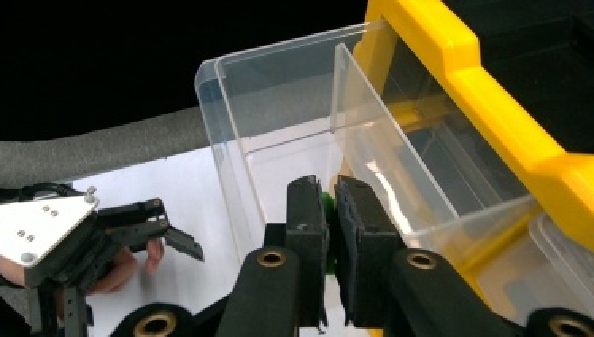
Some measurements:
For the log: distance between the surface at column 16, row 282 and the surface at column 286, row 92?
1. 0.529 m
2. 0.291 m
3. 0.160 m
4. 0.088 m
2. 0.291 m
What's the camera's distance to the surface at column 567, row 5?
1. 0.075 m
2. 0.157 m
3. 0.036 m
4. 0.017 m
2. 0.157 m
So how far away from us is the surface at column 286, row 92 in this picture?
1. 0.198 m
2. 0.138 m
1. 0.198 m
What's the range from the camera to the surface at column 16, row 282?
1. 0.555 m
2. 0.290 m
2. 0.290 m
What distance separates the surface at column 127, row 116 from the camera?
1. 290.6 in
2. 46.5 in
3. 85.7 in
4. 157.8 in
2. 46.5 in
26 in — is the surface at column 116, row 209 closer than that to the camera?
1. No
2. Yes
2. Yes
